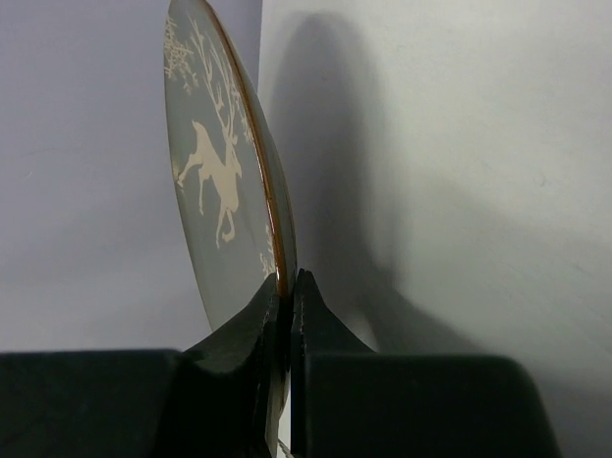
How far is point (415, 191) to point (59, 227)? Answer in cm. 38.2 centimeters
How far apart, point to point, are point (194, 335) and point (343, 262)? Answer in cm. 40.1 centimeters
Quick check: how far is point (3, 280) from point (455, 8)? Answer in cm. 47.0 centimeters
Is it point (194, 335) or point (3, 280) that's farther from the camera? point (194, 335)
